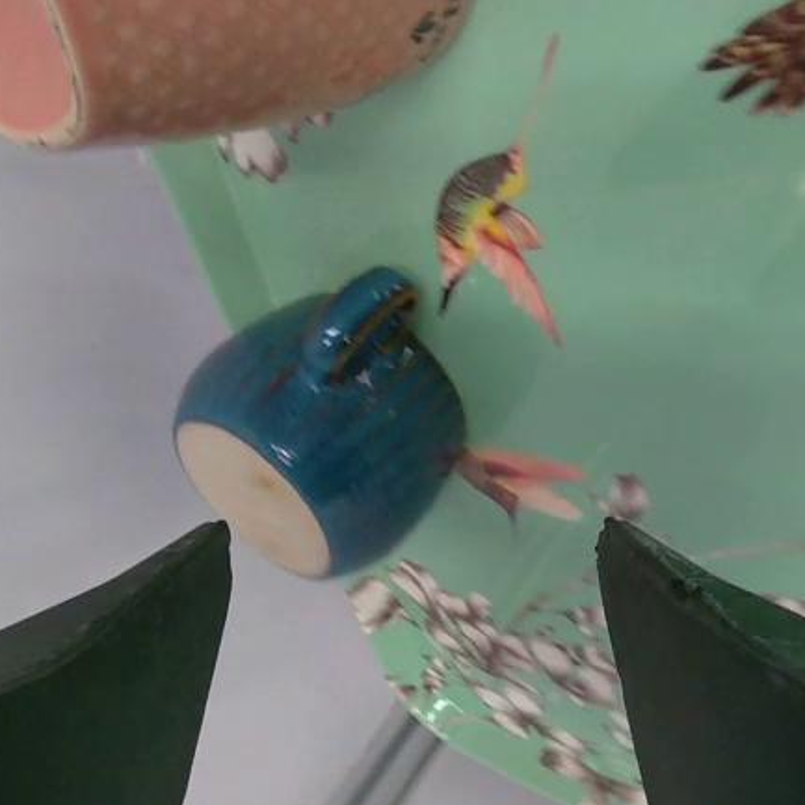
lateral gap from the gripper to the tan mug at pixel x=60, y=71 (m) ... 0.05 left
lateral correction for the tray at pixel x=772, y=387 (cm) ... 8 right
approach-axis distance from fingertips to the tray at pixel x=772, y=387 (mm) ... 36
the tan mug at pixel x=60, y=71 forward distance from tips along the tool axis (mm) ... 25
